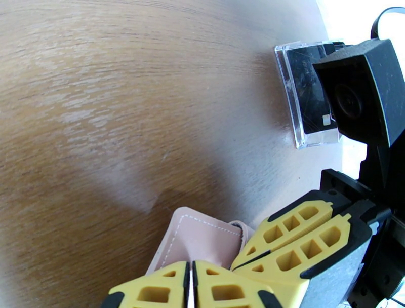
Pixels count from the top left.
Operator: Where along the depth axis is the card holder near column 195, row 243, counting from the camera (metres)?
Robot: 0.094 m
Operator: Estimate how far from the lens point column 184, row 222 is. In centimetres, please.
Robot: 9.4 cm
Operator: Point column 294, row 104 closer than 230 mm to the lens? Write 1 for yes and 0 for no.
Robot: 1
